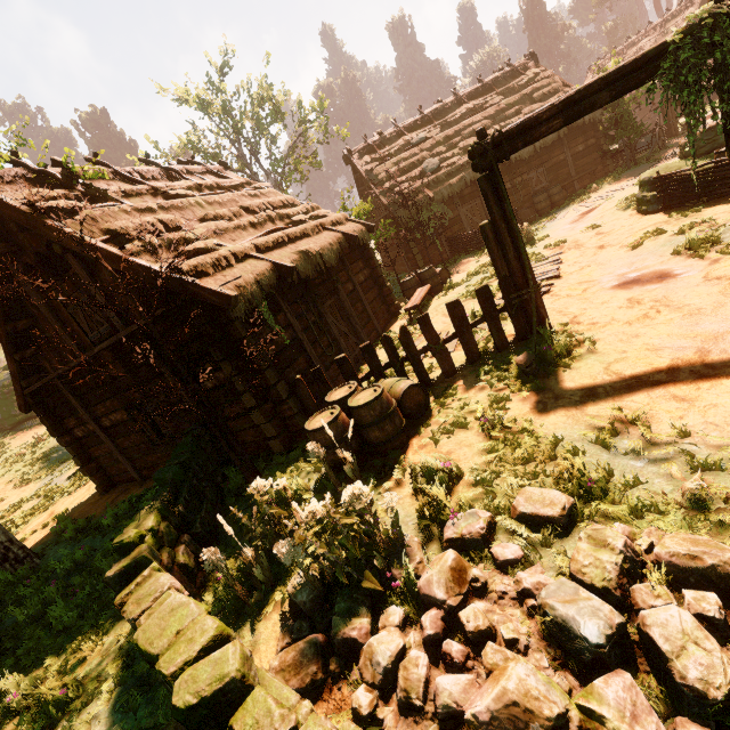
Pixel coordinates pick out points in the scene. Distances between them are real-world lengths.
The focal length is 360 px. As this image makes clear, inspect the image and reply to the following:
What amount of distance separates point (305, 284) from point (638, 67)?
735 cm

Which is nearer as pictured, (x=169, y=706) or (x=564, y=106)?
(x=169, y=706)

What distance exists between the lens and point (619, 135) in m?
17.7

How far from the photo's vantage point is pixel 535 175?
19.8 m

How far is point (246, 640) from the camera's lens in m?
3.98

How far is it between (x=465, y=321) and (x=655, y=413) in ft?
11.3

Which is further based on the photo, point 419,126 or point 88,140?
point 88,140

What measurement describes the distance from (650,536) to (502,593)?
4.30 ft

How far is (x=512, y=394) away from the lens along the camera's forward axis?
5.79m

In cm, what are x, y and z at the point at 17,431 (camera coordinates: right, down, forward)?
(-2464, 473, 2589)

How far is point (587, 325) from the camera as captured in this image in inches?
265

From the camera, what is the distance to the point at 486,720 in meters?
2.16

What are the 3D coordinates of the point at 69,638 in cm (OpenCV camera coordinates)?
(-448, 413, 552)

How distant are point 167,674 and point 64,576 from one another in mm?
7040

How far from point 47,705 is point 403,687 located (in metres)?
4.67

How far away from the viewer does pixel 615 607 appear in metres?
2.65

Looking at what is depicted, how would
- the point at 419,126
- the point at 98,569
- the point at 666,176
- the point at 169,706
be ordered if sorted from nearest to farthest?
the point at 169,706 < the point at 98,569 < the point at 666,176 < the point at 419,126

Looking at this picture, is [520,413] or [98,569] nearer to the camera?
[520,413]

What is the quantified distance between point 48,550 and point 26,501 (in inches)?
357

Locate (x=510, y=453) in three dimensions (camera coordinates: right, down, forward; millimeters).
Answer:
(1849, 1124, 4641)

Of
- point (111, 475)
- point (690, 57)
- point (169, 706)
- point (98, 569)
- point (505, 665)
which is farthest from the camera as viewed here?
point (111, 475)

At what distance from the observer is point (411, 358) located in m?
7.20

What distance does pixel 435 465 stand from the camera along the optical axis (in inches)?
185
